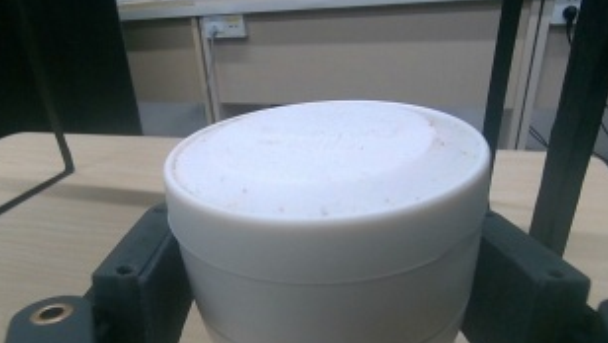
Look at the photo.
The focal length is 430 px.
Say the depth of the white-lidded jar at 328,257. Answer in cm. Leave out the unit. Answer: 6.1
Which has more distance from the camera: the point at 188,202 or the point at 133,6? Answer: point at 133,6
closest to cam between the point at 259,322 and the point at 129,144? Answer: point at 259,322
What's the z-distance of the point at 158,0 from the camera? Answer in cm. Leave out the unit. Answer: 169.7
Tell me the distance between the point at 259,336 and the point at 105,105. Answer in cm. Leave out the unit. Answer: 165.2
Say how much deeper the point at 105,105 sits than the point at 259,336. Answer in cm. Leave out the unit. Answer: 146.5
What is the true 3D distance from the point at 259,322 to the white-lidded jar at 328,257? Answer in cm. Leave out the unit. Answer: 1.8
